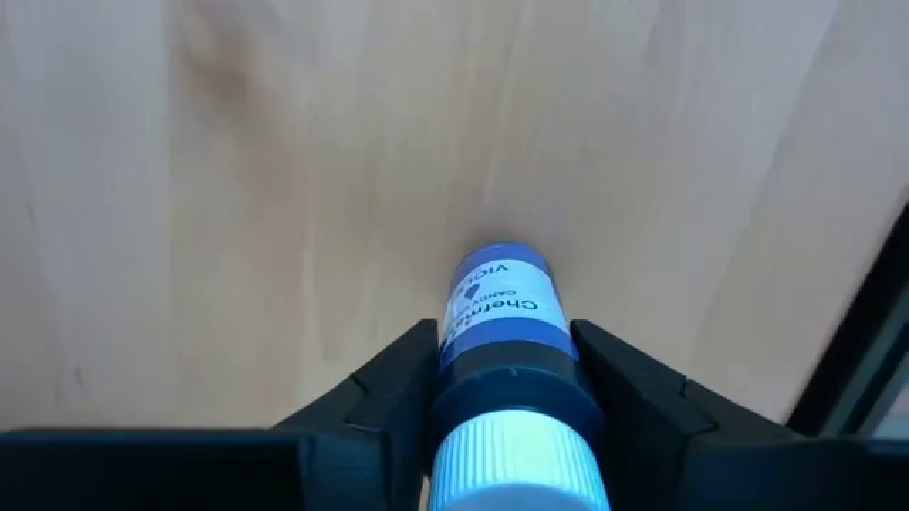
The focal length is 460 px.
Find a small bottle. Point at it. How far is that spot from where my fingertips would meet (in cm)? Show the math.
Where the fingertips would meet: at (501, 340), depth ~ 11.0 cm
Small bottle: at (516, 416), depth ~ 6.8 cm
Forward = object depth - fingertip depth = 6.8 - 11.0 = -4.2 cm
Right of the fingertips ~ -0.2 cm
Down from the fingertips ~ 0.4 cm
Total distance = sqrt(forward**2 + right**2 + down**2) = sqrt((-4.2)**2 + (-0.2)**2 + 0.4**2) = 4.2 cm
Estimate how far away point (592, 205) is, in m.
0.147
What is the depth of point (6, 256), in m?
0.160
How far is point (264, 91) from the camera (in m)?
0.138
